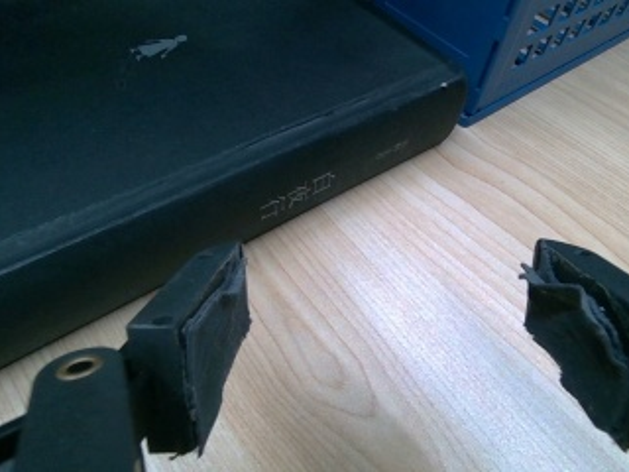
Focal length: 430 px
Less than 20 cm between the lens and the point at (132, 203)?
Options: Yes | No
Yes
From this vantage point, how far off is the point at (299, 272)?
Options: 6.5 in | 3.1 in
6.5 in
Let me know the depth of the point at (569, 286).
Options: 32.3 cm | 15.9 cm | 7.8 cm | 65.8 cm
7.8 cm
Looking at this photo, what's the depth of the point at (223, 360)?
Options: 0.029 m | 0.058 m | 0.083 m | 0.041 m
0.083 m
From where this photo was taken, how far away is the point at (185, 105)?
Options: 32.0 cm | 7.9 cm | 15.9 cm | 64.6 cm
15.9 cm
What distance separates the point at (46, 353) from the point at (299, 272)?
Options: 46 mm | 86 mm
86 mm
